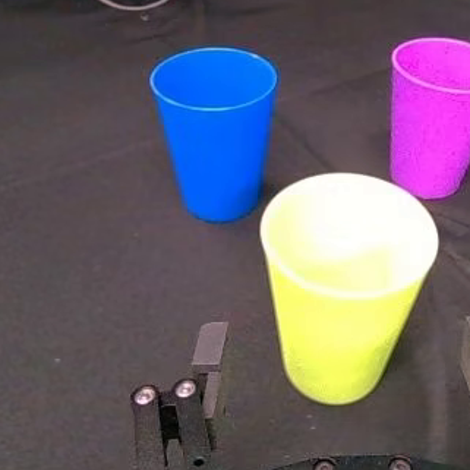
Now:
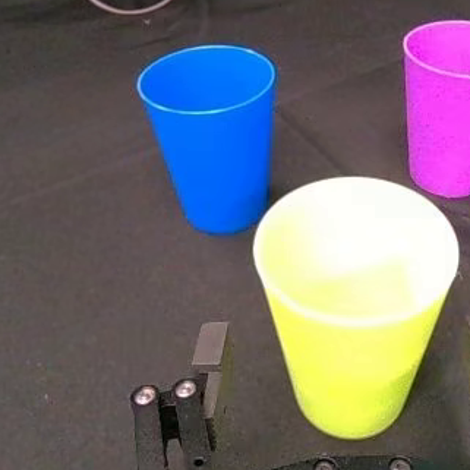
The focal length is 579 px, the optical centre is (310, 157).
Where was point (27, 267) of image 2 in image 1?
[35, 243]
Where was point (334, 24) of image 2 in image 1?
[323, 31]
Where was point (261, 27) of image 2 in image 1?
[254, 30]
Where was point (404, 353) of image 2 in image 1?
[388, 324]
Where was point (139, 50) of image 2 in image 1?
[137, 45]
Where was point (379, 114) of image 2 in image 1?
[364, 119]
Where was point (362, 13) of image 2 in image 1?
[350, 23]
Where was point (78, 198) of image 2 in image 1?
[82, 182]
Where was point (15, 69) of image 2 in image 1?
[16, 56]
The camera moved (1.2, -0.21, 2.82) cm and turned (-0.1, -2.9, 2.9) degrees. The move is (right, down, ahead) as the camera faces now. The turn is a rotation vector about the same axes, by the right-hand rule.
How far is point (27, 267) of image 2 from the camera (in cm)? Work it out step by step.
Match in image 1: (35, 243)
Lens distortion: small
With the camera's turn undone = (35, 243) rotated by (0.1, 2.9, -2.9) degrees = (75, 253)
Parallax in x = 75 − 27 = 48 px
Pixels from centre = 75 − 310 = -235 px
Depth = (focal length × move right − pixels from centre × move ahead) ÷ parallax = (579 × 1.2 − (-235) × 2.82) ÷ 48 = (694.8 − (-662.7)) ÷ 48 = 1357.5 ÷ 48 = 28.3 cm
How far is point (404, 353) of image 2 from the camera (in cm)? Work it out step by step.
Match in image 1: (388, 324)
Lens distortion: small
With the camera's turn undone = (388, 324) rotated by (0.1, 2.9, -2.9) degrees = (426, 319)
Parallax in y = 319 − 353 = -34 px
Pixels from centre = 319 − 157 = 162 px
Depth = (focal length × move down − pixels from centre × move ahead) ÷ parallax = (579 × (-0.21) − 162 × 2.82) ÷ (-34) = (-121.59 − 456.84) ÷ (-34) = -578.43 ÷ (-34) = 17.0 cm
